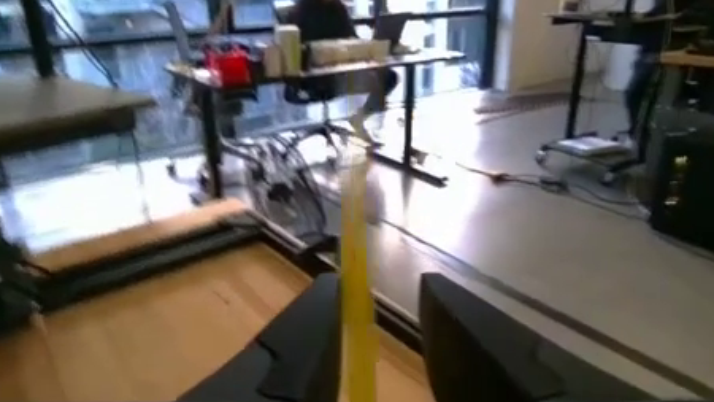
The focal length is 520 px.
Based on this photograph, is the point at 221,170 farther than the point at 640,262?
Yes

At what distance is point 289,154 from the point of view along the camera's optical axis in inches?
133.15

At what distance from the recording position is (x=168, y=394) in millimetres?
485

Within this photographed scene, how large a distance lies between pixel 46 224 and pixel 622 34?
3.492 metres

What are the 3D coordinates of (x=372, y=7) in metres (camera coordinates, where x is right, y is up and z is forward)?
(0.123, 1.628, 4.340)

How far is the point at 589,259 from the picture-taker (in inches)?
96.71

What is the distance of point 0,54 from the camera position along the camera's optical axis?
2874 millimetres

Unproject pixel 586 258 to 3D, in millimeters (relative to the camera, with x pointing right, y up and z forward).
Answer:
(1087, -272, 2473)

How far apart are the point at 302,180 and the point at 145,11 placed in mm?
1780

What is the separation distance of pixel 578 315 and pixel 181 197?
2.173 metres

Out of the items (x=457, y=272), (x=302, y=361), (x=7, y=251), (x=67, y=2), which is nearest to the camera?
(x=302, y=361)

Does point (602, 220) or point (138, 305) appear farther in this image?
point (602, 220)

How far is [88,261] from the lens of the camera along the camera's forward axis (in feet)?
2.284

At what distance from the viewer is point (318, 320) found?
0.080 metres

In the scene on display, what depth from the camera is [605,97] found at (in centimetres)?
436.9

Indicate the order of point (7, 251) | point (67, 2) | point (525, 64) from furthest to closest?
point (525, 64) > point (67, 2) > point (7, 251)

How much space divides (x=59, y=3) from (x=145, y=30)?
0.544 m

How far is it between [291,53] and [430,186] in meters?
1.295

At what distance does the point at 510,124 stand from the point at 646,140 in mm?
1511

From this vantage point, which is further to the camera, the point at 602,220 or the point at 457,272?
the point at 602,220

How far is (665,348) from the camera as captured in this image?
1864 mm

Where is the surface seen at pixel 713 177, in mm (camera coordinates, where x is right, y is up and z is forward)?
(1669, 111, 2456)

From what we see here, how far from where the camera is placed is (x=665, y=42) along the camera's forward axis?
9.735ft
